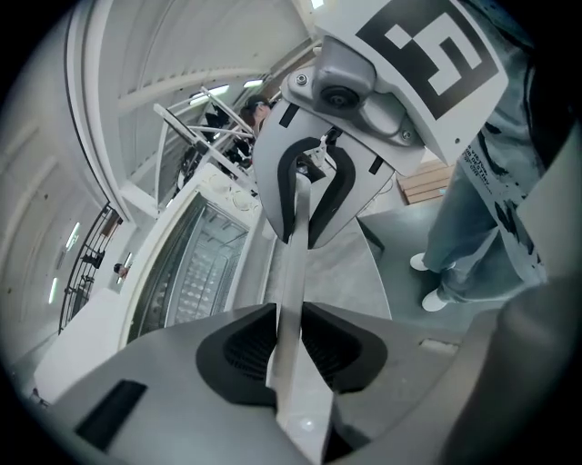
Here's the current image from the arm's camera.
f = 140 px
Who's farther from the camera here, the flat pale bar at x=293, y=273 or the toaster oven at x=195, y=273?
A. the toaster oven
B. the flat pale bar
A
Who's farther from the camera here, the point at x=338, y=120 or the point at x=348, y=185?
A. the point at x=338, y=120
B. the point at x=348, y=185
B
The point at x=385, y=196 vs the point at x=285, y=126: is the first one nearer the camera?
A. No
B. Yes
A
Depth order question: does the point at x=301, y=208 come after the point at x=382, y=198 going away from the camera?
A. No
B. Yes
A
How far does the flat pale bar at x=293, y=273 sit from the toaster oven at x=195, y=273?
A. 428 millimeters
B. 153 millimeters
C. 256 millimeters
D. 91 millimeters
A
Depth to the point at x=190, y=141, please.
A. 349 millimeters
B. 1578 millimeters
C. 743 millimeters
C
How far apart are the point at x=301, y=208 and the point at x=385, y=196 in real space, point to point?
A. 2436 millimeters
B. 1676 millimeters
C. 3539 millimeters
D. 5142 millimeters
B
